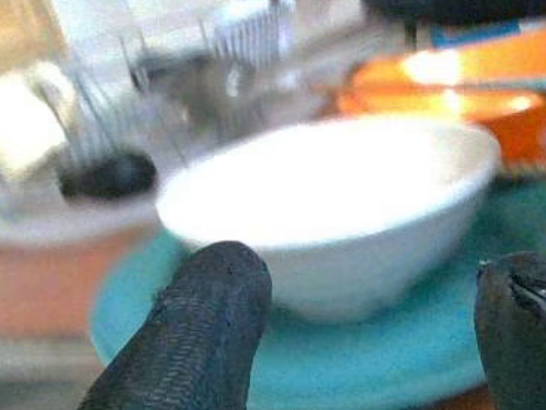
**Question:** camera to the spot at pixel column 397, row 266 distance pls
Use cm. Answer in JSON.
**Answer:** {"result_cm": 22.8}

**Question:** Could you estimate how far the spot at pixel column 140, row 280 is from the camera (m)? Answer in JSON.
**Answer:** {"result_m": 0.312}

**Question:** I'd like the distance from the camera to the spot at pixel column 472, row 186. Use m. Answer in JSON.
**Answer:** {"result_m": 0.225}

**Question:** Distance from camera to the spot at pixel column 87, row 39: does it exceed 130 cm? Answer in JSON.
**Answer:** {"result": false}

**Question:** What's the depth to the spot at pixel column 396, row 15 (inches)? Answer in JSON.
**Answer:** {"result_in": 8.1}

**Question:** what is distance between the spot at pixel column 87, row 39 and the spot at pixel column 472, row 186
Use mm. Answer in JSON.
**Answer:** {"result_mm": 688}

